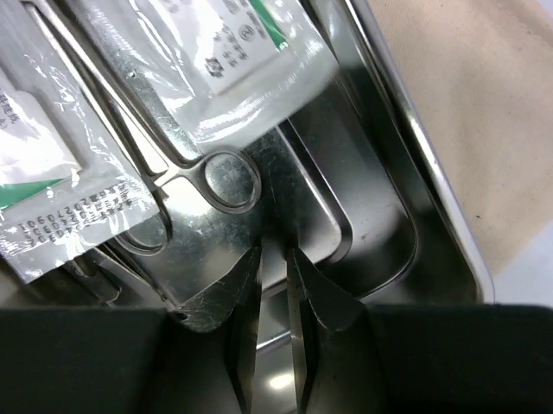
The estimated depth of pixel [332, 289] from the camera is 9 centimeters.
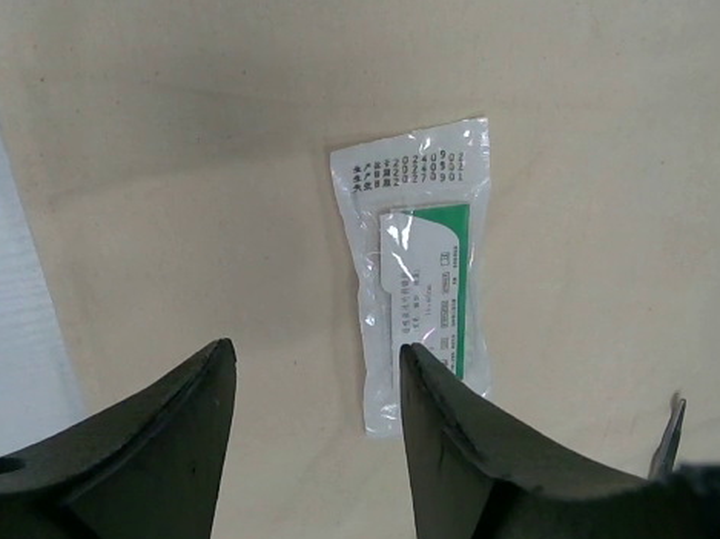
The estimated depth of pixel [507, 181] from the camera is 24 centimeters.
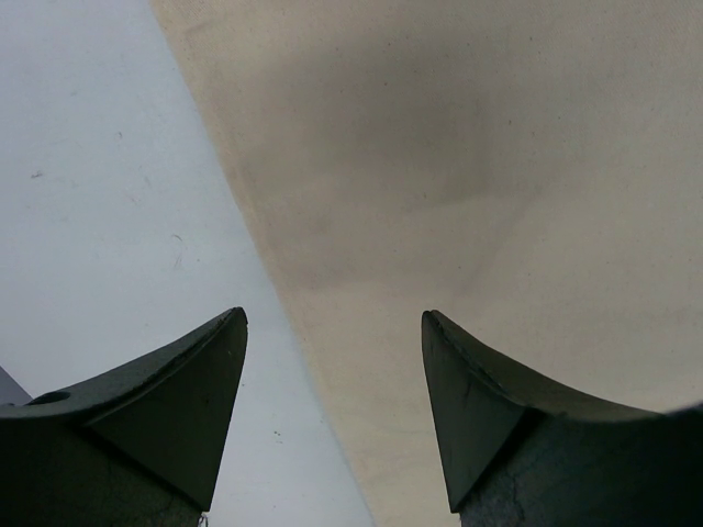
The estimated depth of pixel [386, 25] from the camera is 15 centimeters.
